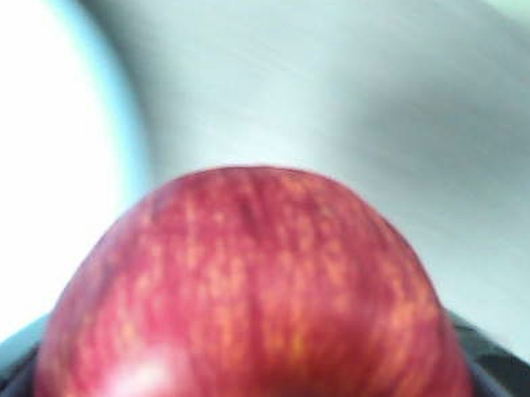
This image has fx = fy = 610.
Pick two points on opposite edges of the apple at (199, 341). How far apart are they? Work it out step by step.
Real size ≈ 5.9 cm
Edge pixels: (44, 341), (458, 341)
Size in the image = 458 - 44 = 414 px
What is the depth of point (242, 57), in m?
0.22
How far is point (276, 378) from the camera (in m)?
0.07
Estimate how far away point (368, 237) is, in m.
0.09
